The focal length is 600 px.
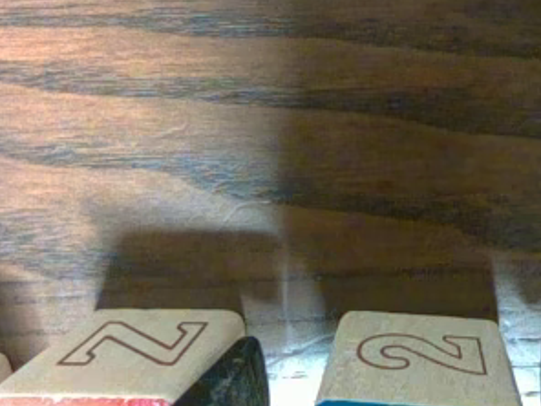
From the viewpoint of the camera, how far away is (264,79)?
0.105 meters

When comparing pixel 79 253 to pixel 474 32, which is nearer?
pixel 474 32

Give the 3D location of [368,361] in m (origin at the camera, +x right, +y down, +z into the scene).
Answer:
(0.015, 0.024, 0.089)

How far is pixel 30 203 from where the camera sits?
0.121 m

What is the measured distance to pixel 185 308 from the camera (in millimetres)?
118

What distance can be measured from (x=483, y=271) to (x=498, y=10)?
4.6 cm

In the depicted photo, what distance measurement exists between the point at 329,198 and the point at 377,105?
19 mm

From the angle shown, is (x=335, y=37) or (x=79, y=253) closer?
(x=335, y=37)

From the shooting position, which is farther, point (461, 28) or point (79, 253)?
point (79, 253)

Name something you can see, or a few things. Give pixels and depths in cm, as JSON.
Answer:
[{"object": "red-edged block", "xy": [130, 373], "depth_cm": 9.4}]

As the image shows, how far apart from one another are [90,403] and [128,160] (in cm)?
4.3

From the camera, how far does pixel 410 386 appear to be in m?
0.082

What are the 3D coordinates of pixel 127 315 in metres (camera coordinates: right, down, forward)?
(-0.025, 0.020, 0.116)

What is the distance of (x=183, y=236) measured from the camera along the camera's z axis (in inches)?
4.52

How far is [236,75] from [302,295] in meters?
0.041

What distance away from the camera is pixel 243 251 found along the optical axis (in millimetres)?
113

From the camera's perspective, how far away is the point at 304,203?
10.8cm

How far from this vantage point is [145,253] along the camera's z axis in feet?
0.386
